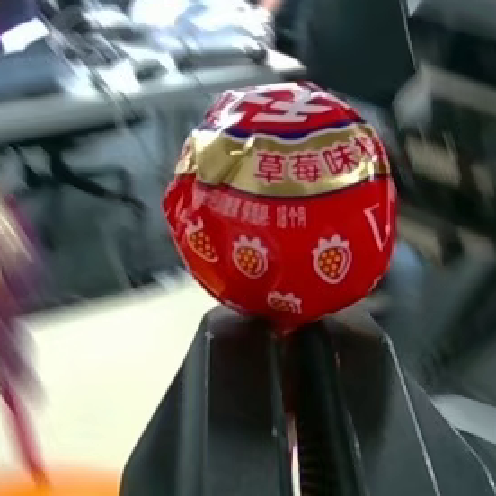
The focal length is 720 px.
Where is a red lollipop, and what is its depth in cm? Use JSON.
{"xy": [279, 207], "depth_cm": 8.0}
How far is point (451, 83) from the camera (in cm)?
26.2
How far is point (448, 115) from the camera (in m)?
0.269
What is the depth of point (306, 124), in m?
0.083
